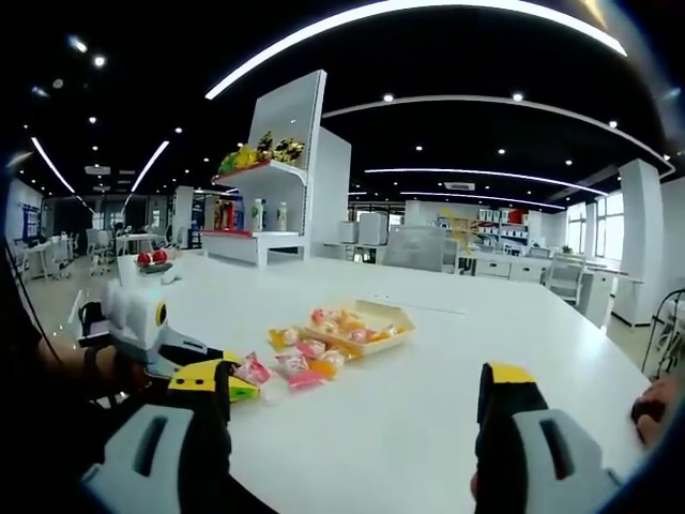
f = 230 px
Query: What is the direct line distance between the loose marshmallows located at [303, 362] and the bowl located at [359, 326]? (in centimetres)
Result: 14.7 centimetres
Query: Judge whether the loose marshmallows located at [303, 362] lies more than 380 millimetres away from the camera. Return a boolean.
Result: false
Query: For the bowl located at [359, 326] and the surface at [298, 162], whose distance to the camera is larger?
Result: the surface at [298, 162]
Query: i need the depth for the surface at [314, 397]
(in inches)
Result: 9.3 inches
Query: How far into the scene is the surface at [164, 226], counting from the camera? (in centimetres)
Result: 507.9 centimetres
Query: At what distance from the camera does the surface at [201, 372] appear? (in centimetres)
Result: 8.1 centimetres
